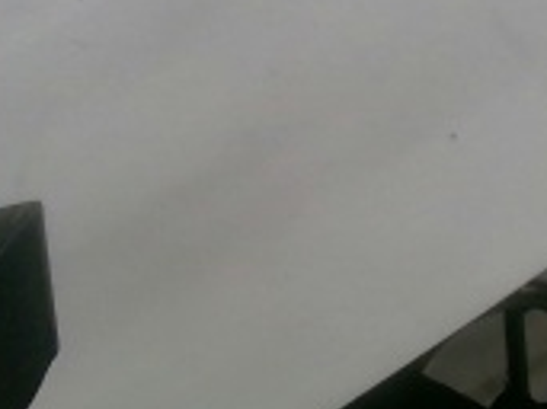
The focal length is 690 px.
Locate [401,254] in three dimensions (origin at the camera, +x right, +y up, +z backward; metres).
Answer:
(0.041, -0.016, -0.220)

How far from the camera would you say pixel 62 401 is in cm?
21.0

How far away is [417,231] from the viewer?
221 mm

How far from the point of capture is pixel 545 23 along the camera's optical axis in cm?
22.2

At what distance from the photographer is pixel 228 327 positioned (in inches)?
8.47

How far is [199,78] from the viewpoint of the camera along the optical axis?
211mm

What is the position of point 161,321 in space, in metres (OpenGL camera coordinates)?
(-0.034, -0.036, -0.213)

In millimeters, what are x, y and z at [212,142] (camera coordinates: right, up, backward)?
(-19, 19, -212)

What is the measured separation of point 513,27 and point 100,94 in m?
0.132

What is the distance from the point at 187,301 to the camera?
8.40 inches

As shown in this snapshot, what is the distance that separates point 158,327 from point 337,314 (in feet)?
0.183

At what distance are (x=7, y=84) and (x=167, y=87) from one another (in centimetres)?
4.7

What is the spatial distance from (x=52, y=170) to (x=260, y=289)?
7.2 centimetres

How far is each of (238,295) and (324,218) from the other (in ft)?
0.118

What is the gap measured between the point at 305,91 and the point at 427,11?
1.84 inches

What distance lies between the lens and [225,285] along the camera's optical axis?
0.703ft

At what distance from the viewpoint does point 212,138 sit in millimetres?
212

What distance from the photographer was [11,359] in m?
0.086
